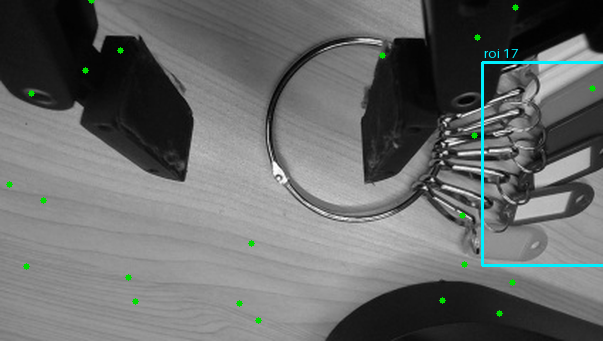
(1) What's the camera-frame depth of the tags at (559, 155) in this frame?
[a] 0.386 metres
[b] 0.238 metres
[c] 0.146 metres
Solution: [c] 0.146 metres
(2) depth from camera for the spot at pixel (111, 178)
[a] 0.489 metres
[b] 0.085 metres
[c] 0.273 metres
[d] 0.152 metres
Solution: [d] 0.152 metres
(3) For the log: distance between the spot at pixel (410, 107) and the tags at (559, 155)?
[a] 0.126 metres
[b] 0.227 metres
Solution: [a] 0.126 metres
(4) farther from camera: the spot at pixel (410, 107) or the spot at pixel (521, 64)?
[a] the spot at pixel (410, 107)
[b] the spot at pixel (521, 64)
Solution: [b] the spot at pixel (521, 64)
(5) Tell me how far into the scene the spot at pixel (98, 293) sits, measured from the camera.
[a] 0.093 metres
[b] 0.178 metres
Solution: [b] 0.178 metres
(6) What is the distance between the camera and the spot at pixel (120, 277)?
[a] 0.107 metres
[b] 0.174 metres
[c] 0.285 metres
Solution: [b] 0.174 metres
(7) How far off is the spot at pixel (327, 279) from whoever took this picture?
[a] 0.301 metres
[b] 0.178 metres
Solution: [b] 0.178 metres
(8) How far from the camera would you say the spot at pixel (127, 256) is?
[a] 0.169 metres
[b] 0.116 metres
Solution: [a] 0.169 metres
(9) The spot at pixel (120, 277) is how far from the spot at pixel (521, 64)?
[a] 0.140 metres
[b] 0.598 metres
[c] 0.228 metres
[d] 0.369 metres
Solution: [c] 0.228 metres
